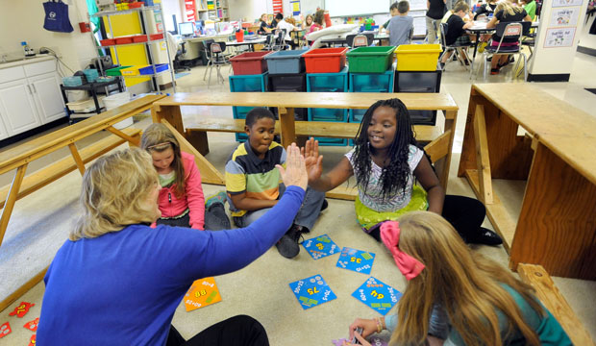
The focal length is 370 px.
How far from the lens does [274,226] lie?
1.15 metres

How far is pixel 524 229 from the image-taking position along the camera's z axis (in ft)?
6.14

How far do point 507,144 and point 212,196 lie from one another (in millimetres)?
2320

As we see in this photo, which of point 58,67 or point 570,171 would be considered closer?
point 570,171

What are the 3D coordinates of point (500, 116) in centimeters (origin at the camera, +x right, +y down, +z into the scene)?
(153, -42, 277)

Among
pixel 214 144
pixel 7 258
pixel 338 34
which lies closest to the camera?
pixel 7 258

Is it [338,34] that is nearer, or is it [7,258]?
[7,258]

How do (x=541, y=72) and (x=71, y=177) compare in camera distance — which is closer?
(x=71, y=177)

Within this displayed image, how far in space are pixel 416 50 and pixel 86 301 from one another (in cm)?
325

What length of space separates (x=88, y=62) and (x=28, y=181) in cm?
370

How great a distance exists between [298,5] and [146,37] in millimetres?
7804

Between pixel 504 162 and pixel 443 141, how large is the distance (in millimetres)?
790

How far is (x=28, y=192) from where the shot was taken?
255cm

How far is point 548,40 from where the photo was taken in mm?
5527

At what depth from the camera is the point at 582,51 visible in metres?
8.76

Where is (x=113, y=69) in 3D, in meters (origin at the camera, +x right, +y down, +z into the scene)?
(-2.74, -1.54, 5.47)

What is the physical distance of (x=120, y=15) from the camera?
20.5ft

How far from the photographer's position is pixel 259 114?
7.35ft

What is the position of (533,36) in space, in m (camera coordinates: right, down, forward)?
(4.44, -2.59, 6.95)

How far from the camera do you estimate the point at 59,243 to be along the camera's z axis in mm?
2564

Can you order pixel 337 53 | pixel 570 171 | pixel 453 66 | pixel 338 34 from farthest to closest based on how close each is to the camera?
pixel 453 66
pixel 338 34
pixel 337 53
pixel 570 171

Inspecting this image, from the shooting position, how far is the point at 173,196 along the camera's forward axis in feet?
7.43

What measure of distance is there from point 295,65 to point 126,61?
4.30 metres
